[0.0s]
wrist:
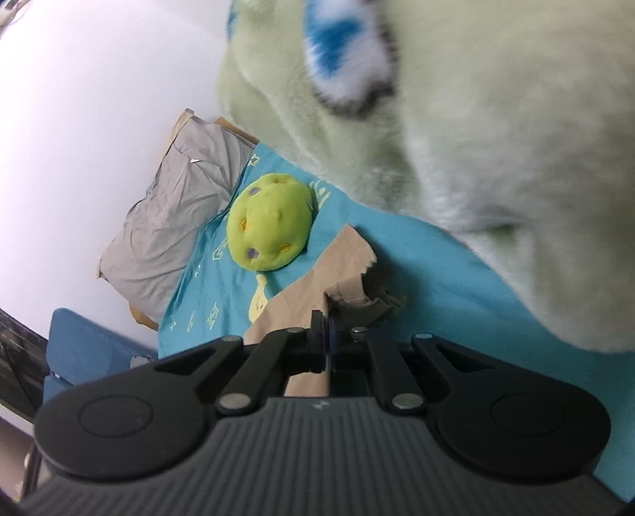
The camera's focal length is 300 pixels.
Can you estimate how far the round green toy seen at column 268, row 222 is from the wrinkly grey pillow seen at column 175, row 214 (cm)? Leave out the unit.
63.3
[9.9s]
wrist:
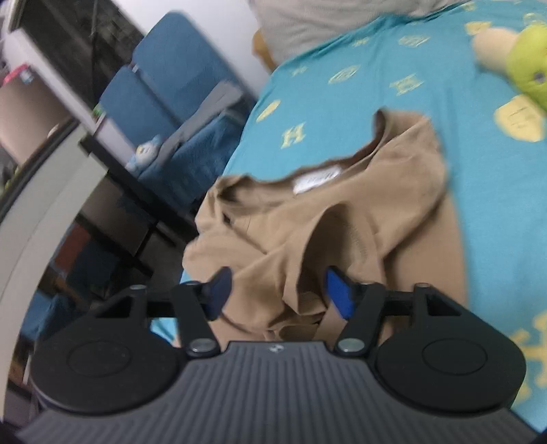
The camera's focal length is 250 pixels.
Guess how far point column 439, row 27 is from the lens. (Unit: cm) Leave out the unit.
41.9
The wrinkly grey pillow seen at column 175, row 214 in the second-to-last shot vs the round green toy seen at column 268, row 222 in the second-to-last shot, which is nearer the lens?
round green toy
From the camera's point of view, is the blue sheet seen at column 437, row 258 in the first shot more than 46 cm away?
No.
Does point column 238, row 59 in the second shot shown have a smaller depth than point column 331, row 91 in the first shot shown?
No.
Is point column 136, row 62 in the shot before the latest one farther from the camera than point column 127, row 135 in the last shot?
No.
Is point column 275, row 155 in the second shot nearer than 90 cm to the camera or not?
Yes.
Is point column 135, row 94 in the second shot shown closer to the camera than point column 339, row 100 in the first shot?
No.
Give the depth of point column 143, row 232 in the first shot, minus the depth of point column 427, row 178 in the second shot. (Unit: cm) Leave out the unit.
69.4
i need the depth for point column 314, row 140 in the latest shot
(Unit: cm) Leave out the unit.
39.9
